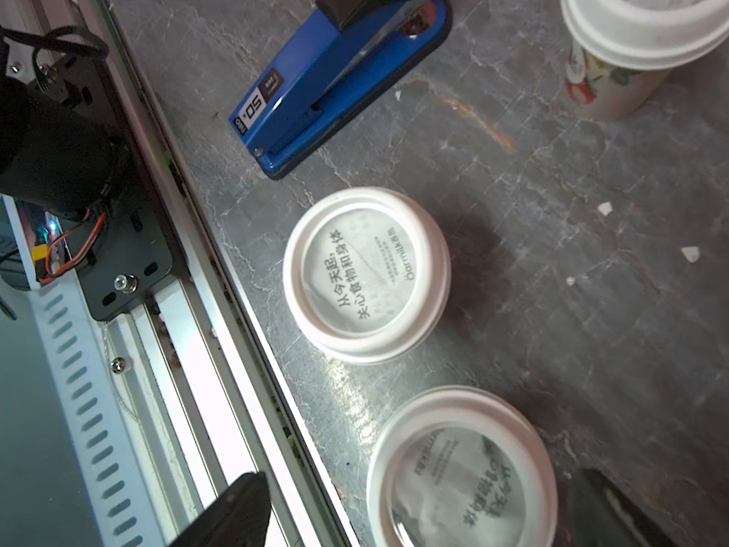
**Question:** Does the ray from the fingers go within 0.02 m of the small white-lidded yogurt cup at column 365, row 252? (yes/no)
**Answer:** No.

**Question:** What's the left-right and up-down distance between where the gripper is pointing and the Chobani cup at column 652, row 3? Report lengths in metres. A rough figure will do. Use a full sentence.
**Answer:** For the TCP to aim directly at the Chobani cup at column 652, row 3, the required in-plane correction is 0.10 m right and 0.11 m up.

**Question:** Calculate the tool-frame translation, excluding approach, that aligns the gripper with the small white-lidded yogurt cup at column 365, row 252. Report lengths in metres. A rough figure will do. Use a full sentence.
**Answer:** Aligning the claw with the small white-lidded yogurt cup at column 365, row 252 in the gripper's frame takes 0.02 m left and 0.02 m up.

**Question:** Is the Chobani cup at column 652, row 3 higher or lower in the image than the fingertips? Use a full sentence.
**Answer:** The Chobani cup at column 652, row 3 is higher in the image.

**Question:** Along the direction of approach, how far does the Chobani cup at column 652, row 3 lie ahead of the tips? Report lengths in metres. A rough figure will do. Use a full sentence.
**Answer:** Depth-wise, along the approach, the Chobani cup at column 652, row 3 lies in front of the fingers by 0.13 m.

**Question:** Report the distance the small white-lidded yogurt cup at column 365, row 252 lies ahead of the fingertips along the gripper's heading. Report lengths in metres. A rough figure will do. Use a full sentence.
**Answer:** The forward offset of the small white-lidded yogurt cup at column 365, row 252 from the gripper's fingertips along the gripper's pointing direction is 0.09 m.

